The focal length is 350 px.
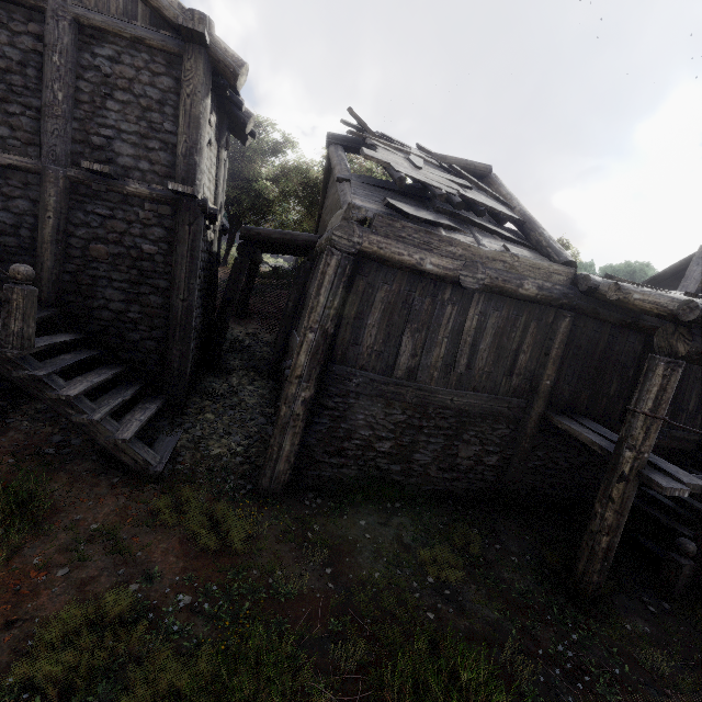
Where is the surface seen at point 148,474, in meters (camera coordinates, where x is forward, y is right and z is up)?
(6.25, -3.60, -2.20)

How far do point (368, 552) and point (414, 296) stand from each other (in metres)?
4.52

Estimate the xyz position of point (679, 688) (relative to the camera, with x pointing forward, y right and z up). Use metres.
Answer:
(4.46, 4.18, -4.29)

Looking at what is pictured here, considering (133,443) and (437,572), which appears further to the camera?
(133,443)

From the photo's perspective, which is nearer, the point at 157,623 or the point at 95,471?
the point at 157,623

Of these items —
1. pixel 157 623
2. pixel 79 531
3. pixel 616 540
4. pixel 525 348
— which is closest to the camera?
pixel 157 623

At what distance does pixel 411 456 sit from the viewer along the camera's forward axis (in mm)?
7184

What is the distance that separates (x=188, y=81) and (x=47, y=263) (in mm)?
4628

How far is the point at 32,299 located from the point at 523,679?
8650mm

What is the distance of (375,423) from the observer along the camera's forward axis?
22.7 feet

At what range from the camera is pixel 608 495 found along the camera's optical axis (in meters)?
5.61

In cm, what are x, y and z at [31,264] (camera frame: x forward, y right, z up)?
(717, -653, 176)

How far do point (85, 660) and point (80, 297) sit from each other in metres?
6.62

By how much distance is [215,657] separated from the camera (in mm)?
3533

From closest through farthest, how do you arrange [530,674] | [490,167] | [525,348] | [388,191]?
[530,674] < [525,348] < [388,191] < [490,167]

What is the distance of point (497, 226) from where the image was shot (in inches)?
327

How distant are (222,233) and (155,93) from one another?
5.33m

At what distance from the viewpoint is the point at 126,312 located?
7.77 m

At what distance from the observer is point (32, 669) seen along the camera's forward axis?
3.15 meters

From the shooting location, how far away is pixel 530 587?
569 cm

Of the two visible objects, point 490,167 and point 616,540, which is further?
point 490,167

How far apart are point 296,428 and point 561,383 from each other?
5.71 meters

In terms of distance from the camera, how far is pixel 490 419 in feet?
24.4
